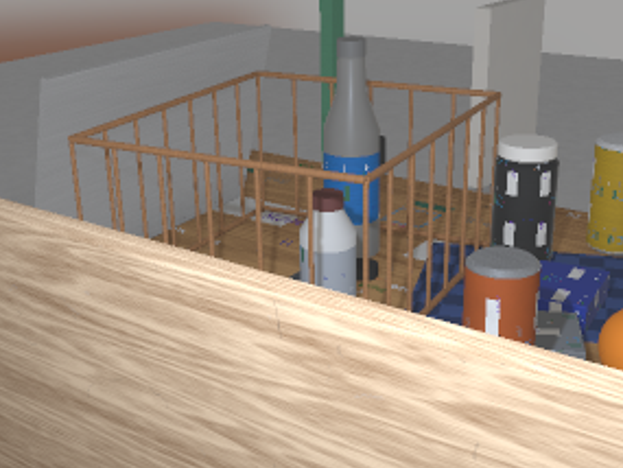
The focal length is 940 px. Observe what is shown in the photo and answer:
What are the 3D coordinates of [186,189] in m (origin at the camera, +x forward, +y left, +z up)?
(1.120, 0.148, 0.053)

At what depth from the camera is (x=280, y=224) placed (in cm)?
113.5

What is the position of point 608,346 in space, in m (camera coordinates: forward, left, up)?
(0.744, -0.236, -0.089)

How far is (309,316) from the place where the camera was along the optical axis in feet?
1.252

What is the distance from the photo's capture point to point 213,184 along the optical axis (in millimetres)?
1167

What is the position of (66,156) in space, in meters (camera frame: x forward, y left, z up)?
(0.915, 0.238, 0.075)

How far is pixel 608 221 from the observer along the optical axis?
1010mm

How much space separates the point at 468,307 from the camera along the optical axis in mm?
674

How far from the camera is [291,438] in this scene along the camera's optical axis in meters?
0.410

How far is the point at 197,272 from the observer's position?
41.8 cm

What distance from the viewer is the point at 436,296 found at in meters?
0.908

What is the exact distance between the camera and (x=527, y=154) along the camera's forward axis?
92.8 cm
